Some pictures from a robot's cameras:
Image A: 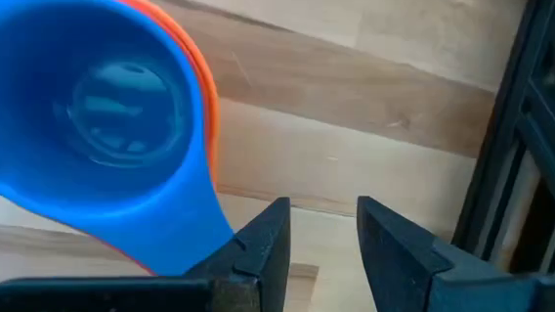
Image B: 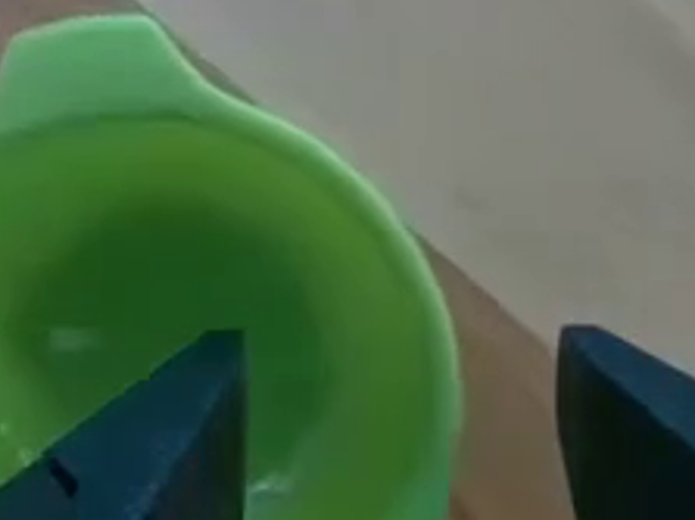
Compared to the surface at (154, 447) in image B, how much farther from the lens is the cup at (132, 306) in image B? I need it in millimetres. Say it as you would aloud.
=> Fifty-three millimetres
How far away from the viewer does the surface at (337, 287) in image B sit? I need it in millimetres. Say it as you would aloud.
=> One hundred twenty-eight millimetres
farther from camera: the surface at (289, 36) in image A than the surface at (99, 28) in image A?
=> Yes
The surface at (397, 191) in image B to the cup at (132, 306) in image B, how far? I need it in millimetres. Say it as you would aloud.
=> Thirty-eight millimetres
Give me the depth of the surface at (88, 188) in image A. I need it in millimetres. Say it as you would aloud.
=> One hundred thirty-three millimetres
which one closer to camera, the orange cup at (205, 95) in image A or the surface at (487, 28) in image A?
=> The orange cup at (205, 95) in image A
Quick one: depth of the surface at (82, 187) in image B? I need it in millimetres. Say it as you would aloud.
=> One hundred twenty-one millimetres
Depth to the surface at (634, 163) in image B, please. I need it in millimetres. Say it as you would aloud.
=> One hundred thirty-eight millimetres
